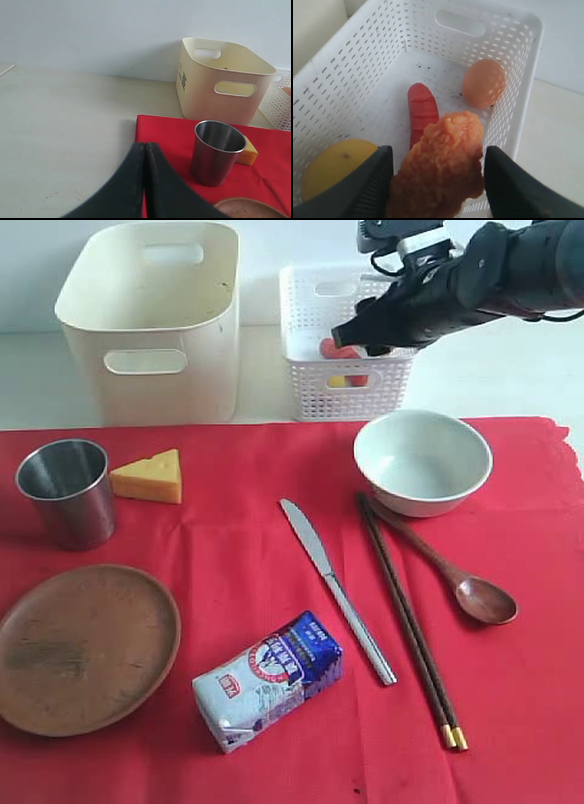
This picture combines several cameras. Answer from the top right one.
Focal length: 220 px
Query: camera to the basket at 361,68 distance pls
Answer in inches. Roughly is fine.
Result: The basket at 361,68 appears at a camera distance of 8 inches.
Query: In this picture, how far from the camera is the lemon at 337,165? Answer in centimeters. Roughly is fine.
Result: Seen from the camera, the lemon at 337,165 lies at a depth of 15 centimeters.
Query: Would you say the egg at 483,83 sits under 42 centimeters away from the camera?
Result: yes
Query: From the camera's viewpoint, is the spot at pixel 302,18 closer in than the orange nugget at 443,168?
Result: no
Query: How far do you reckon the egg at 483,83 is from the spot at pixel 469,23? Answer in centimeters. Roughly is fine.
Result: Between the egg at 483,83 and the spot at pixel 469,23, the distance is 6 centimeters.
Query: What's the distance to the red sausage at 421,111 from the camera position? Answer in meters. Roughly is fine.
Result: The red sausage at 421,111 sits 0.21 meters from the camera.
